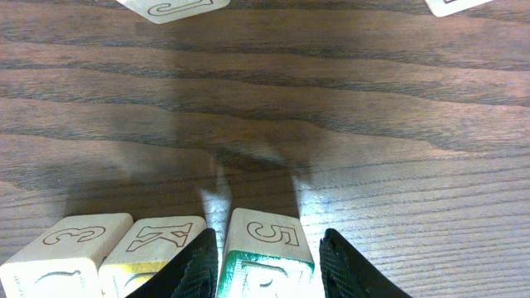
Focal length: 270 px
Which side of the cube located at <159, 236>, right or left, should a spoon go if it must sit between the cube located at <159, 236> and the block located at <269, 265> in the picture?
Right.
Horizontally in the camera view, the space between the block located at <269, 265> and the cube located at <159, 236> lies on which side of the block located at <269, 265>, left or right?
Left.
